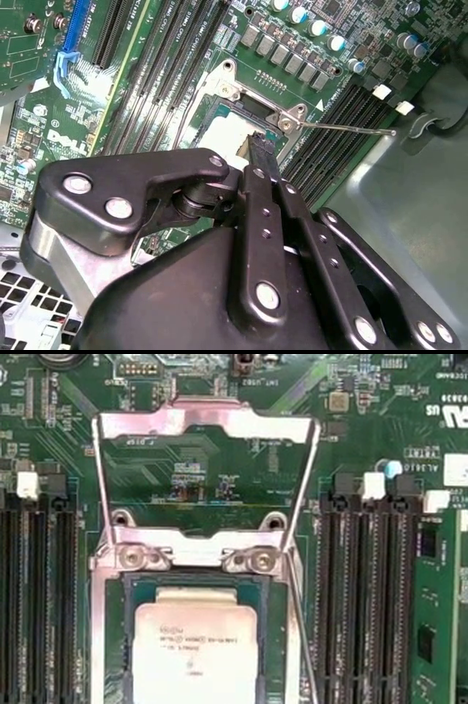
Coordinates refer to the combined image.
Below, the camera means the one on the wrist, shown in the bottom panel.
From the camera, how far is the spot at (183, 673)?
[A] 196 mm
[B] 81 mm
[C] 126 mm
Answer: [A] 196 mm
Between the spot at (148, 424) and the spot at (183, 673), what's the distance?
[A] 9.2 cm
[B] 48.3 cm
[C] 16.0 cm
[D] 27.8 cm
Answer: [A] 9.2 cm
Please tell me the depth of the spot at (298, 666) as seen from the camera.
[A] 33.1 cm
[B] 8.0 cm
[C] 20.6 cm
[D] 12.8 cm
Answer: [C] 20.6 cm
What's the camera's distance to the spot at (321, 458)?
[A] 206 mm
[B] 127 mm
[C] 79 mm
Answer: [A] 206 mm
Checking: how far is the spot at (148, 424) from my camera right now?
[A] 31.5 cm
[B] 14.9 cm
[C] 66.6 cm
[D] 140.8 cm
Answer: [B] 14.9 cm
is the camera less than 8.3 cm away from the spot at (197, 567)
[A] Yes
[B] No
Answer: [B] No
